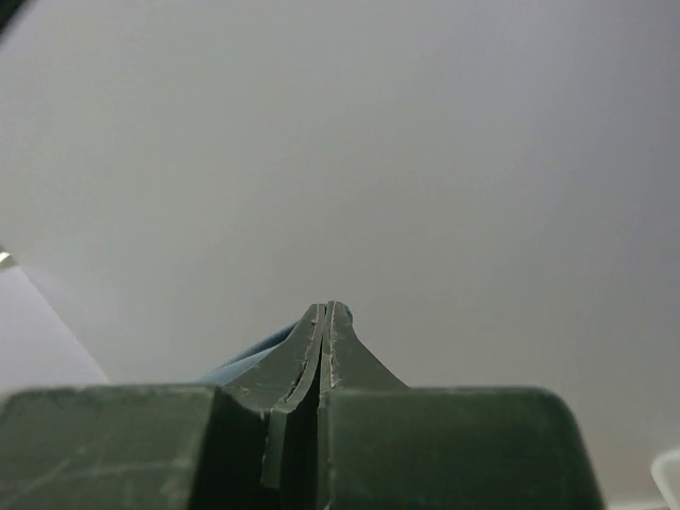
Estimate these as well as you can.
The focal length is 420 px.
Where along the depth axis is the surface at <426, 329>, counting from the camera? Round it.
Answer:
0.69 metres
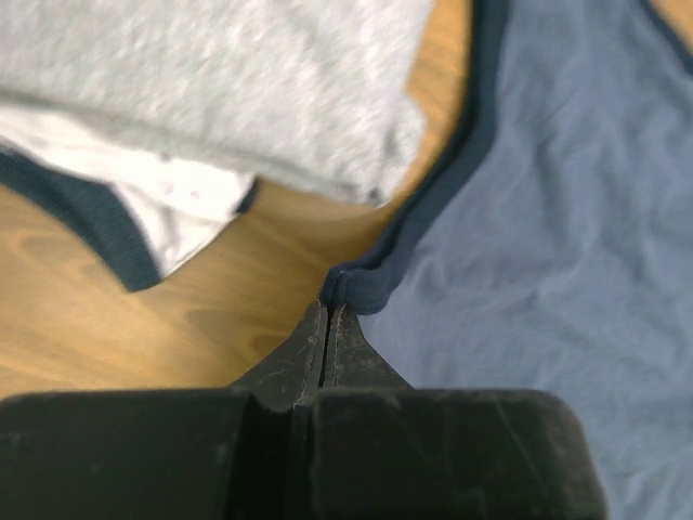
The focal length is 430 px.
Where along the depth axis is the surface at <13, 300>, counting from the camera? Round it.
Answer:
0.19 metres
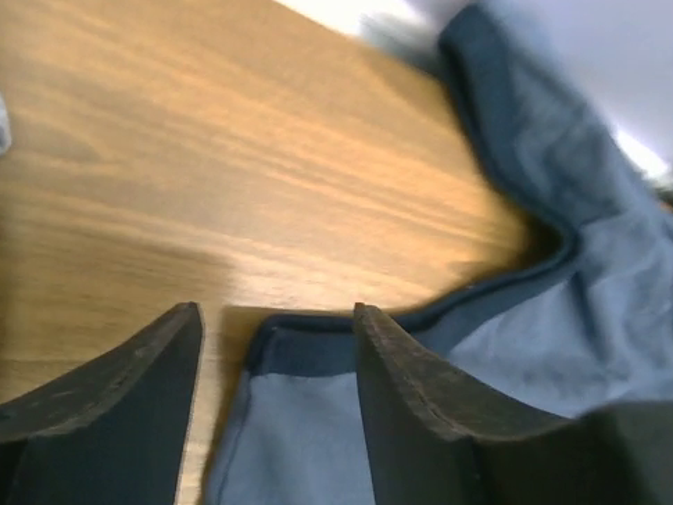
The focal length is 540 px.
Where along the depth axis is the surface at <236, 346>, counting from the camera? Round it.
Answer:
0.19 metres
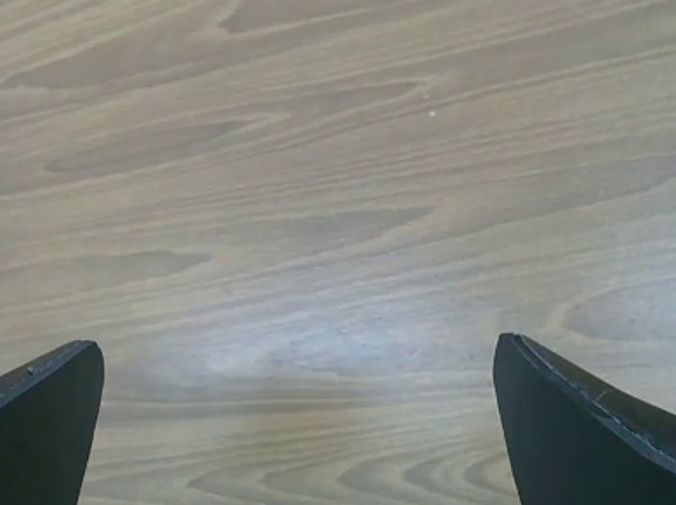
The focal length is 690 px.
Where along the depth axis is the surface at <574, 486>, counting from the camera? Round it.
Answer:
0.11 metres
